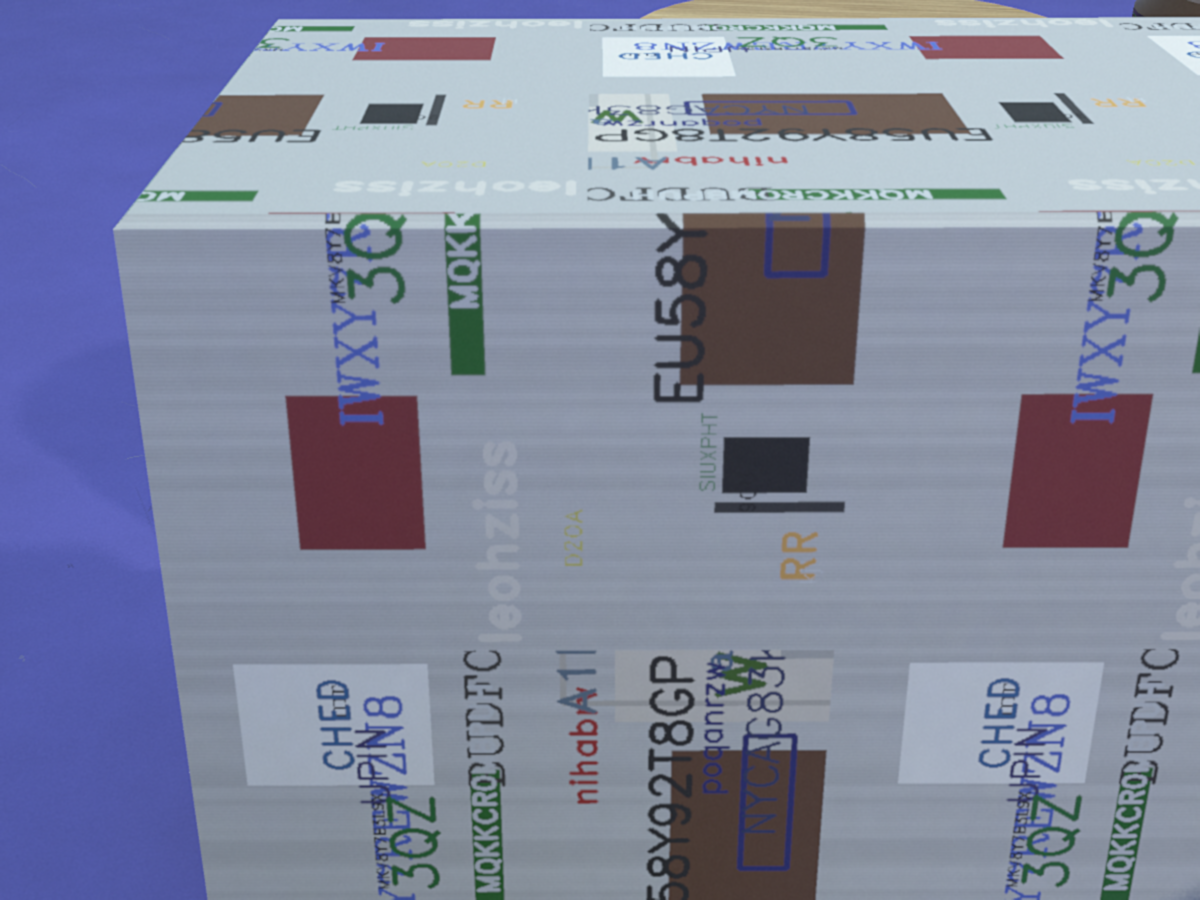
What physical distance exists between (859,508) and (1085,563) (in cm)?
1.8

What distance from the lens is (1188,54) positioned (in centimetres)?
15.3

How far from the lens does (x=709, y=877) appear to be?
0.138 meters

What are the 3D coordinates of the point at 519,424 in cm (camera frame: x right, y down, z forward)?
(-0.6, -0.2, 11.9)

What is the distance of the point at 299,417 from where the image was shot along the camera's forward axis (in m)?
0.119

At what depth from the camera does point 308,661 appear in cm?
12.8

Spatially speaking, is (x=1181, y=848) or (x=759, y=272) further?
(x=1181, y=848)

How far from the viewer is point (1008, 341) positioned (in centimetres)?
11.6

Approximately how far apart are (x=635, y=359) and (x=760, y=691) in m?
0.030

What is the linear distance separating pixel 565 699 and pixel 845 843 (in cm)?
2.7

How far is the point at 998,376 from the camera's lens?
0.386 feet

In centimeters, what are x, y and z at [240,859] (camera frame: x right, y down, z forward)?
(-3.0, 3.4, 13.7)

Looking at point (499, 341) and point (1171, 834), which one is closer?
point (499, 341)

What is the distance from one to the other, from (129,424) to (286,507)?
340 millimetres

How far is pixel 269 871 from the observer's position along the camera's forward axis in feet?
0.453

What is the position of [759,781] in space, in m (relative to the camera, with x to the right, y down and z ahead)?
(0.013, 0.027, 0.134)

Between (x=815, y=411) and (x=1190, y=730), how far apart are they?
42mm

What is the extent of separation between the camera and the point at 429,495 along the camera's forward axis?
12.2 centimetres

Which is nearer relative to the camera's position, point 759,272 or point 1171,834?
point 759,272

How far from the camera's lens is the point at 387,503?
0.122m

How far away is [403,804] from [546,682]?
1.7 cm
